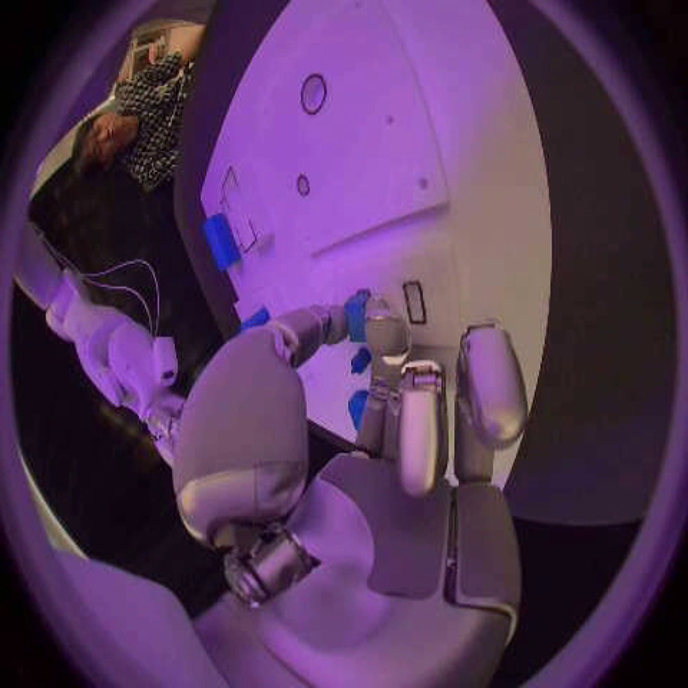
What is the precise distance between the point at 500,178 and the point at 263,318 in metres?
0.248

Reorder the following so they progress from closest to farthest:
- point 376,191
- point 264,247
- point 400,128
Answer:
point 400,128 → point 376,191 → point 264,247

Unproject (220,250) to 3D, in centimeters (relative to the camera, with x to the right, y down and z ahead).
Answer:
(-17.4, -10.0, 21.8)

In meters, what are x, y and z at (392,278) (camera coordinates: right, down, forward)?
(0.029, -0.033, 0.121)

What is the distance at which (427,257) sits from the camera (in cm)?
10.2

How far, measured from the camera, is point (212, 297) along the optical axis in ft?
1.510

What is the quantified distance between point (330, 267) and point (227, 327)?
0.466 metres

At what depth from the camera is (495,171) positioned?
0.064 m

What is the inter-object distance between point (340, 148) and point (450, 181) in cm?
6.7

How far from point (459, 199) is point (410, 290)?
2.05 inches

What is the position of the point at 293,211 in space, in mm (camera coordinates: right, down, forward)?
(-45, -87, 143)

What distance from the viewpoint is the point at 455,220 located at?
0.283 feet

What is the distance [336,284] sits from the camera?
0.503ft

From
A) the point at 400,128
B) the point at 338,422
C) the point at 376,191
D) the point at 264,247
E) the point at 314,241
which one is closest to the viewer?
the point at 400,128

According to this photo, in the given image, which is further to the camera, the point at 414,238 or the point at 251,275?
the point at 251,275

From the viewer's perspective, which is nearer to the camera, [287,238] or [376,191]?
[376,191]

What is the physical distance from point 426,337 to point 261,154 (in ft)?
0.614

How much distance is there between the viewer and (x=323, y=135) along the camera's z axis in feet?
0.319

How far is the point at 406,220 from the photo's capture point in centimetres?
10.1

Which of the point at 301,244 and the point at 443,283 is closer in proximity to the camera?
the point at 443,283

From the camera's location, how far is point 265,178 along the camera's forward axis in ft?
0.472

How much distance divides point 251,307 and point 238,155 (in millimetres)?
175

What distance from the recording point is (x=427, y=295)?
0.111 meters
